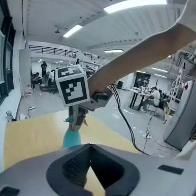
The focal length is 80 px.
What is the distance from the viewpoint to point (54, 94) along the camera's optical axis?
3108mm

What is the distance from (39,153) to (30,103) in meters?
2.613

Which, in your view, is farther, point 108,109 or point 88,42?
point 88,42

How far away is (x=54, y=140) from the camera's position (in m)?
0.318

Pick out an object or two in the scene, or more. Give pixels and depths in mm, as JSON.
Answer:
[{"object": "bottle", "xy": [71, 138], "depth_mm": 267}]

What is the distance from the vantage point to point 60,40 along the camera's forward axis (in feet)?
10.730

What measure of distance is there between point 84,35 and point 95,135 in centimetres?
399.8

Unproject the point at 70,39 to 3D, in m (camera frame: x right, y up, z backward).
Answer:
(-1.284, 3.002, -3.315)

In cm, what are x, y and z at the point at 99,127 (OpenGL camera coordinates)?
(1.5, -21.0, -52.8)

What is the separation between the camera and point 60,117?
1.700 ft

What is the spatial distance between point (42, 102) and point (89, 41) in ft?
11.752

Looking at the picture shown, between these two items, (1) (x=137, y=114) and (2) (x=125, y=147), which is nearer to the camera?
(2) (x=125, y=147)

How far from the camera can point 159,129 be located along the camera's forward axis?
6.546 feet

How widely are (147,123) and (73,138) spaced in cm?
272.6

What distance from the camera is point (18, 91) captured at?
6.516 ft

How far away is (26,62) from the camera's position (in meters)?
2.036

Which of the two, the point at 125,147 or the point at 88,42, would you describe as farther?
the point at 88,42

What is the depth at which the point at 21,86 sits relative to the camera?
6.866 ft
